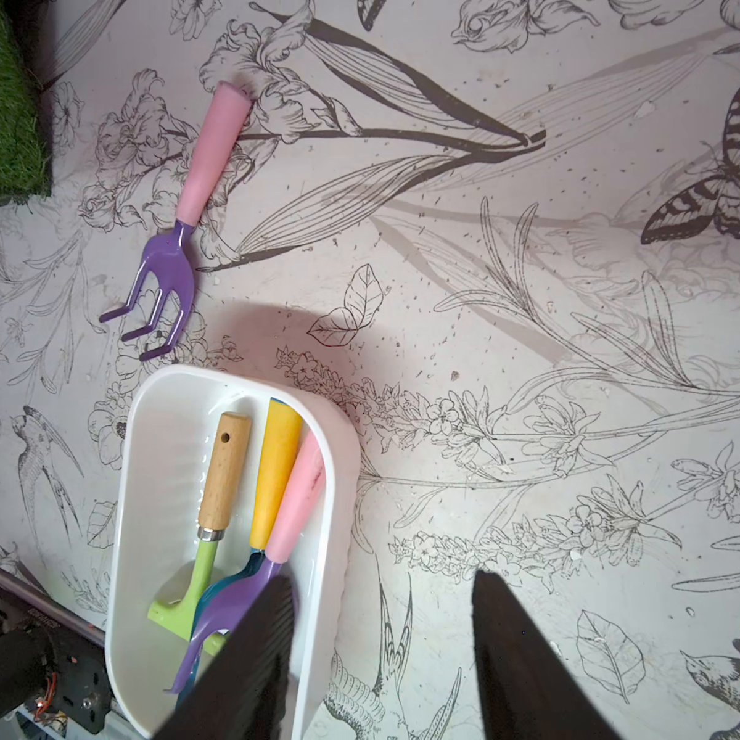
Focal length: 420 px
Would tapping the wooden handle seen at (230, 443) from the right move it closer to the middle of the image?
No
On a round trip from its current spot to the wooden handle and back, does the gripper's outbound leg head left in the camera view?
Yes
